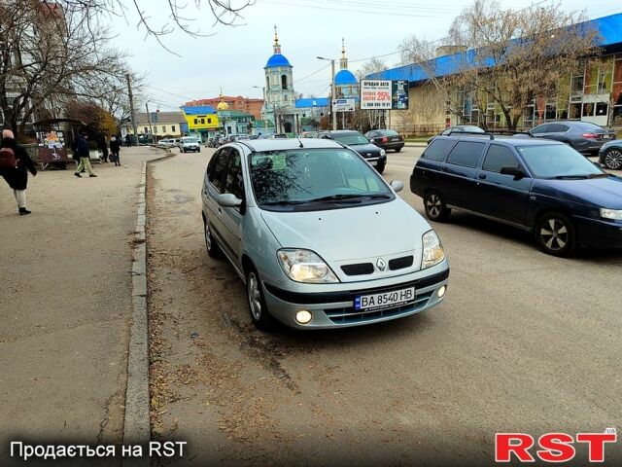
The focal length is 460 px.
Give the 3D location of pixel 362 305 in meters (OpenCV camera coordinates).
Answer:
(0.42, 0.59, 3.74)

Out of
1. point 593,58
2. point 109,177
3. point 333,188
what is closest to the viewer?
point 333,188

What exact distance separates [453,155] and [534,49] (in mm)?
29581

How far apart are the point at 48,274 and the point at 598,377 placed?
248 inches

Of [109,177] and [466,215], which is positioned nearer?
[466,215]

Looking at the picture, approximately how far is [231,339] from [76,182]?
622 inches

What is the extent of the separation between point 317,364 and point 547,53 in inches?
1437

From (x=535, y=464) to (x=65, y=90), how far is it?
2570cm

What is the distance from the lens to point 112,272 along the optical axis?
6.21 m

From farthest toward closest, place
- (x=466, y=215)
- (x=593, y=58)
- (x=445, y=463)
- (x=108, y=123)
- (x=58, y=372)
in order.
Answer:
(x=108, y=123), (x=593, y=58), (x=466, y=215), (x=58, y=372), (x=445, y=463)

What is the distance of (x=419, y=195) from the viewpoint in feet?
31.5

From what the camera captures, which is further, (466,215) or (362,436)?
(466,215)

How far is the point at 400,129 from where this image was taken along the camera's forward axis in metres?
59.3

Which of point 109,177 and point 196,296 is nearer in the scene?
point 196,296

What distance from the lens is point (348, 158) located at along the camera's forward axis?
542 centimetres

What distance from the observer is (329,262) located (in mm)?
3750

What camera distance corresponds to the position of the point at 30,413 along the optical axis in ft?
10.2

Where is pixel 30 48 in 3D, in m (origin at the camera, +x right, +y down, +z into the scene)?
(-11.80, -7.79, 19.31)

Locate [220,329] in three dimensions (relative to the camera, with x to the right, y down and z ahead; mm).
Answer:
(-897, 945, 4531)

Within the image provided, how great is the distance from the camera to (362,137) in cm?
1761

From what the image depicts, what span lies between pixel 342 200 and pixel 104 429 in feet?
9.35

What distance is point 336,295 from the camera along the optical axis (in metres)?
3.69

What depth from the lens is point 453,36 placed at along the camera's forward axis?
133ft
